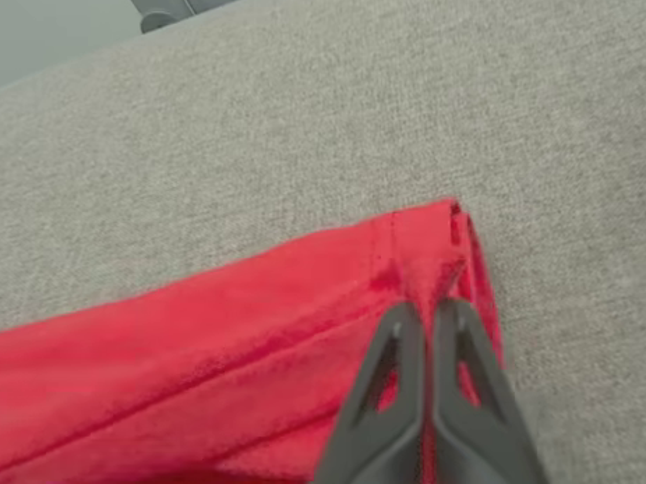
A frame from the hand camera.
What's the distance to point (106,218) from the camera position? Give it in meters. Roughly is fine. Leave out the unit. 0.22
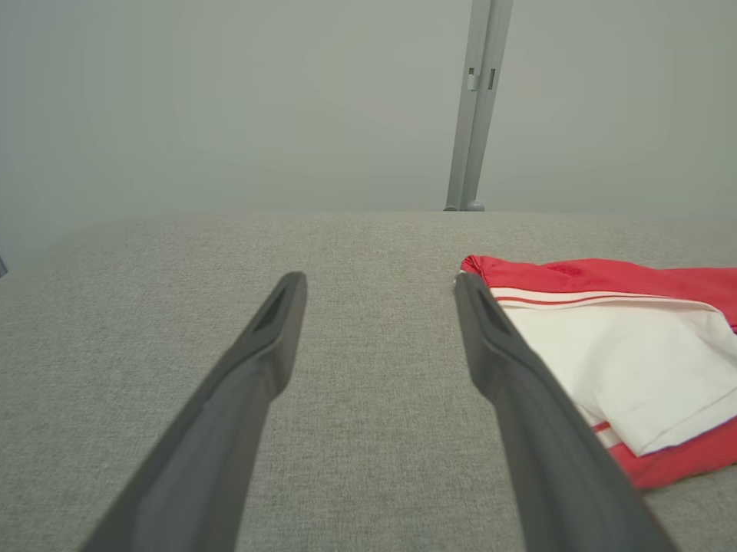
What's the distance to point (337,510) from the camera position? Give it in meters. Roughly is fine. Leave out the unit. 0.18
